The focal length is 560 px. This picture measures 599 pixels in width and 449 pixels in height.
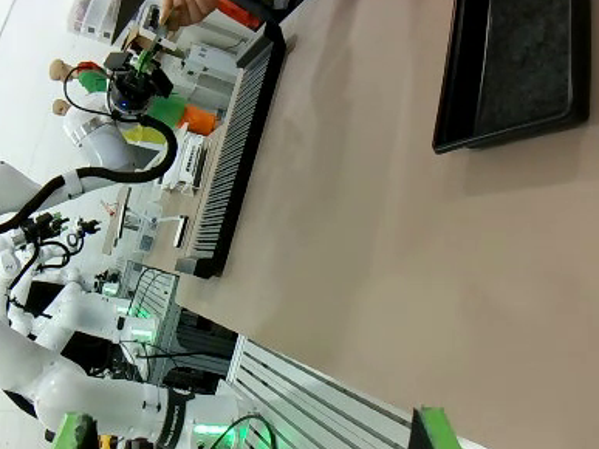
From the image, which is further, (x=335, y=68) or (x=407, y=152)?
(x=335, y=68)

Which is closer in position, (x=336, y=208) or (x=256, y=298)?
(x=336, y=208)

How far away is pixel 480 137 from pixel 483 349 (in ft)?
0.461

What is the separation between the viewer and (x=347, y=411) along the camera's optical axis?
0.726 meters

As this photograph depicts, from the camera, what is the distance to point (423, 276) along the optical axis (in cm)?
42.9

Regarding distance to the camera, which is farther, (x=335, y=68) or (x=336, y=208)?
(x=335, y=68)

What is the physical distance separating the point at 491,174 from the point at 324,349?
0.246m

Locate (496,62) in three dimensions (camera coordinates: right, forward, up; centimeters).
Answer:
(15.0, 39.6, 12.3)

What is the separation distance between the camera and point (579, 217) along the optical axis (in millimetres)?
299

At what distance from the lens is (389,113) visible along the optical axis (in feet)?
1.846

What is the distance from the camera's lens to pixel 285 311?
64.9cm

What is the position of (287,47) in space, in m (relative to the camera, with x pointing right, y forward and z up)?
(-0.018, 0.997, 0.327)

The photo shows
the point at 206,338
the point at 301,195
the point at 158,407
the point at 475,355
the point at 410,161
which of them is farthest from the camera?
the point at 206,338

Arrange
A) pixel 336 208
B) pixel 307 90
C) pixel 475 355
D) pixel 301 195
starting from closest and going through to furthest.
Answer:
pixel 475 355 → pixel 336 208 → pixel 301 195 → pixel 307 90

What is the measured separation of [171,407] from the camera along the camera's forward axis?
994 millimetres

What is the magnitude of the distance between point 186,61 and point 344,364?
488.6 centimetres

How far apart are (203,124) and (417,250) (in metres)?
4.022

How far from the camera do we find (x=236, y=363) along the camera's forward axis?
1.157 metres

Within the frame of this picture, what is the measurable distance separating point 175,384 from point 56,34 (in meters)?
4.120

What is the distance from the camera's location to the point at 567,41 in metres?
0.326

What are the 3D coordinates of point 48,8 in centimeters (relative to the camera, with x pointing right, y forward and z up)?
(-237.8, 478.5, 215.8)

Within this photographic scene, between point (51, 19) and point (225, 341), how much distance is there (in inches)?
162.06

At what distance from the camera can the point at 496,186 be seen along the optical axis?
1.246 feet
